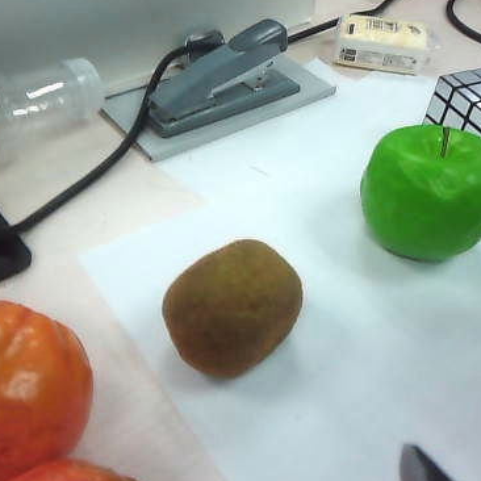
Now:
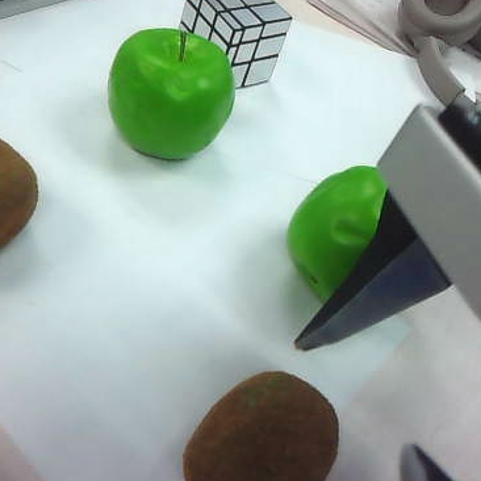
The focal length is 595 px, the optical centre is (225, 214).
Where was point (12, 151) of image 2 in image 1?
[279, 257]
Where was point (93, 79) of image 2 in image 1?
[338, 179]
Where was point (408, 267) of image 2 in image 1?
out of view
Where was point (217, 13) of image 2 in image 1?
[472, 104]
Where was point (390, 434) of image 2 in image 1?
out of view
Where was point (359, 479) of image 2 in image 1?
out of view
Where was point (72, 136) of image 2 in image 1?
[323, 237]
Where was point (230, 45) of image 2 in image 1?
out of view
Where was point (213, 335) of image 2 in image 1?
out of view
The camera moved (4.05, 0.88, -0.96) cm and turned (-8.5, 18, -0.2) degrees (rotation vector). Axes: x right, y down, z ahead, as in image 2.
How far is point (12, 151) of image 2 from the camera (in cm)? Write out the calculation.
In image 1: (279, 257)
Lens distortion: small
Corrected for the turn = (279, 257) rotated by (8.5, -18, 0.2) degrees = (89, 168)
Disparity in x = 89 - 12 = 77 px
Pixels from centre = 89 - 225 = -136 px
Depth = (focal length * move right - pixels from centre * move ahead) / disparity = (595 * 4.05 - (-136) * (-0.96)) / 77 = (2409.75 - 130.56) / 77 = 2279.19 / 77 = 29.6 cm
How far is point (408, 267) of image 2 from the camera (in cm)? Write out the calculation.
In image 1: out of view, so can't triangulate
Estimated depth ≈ 25.0 cm
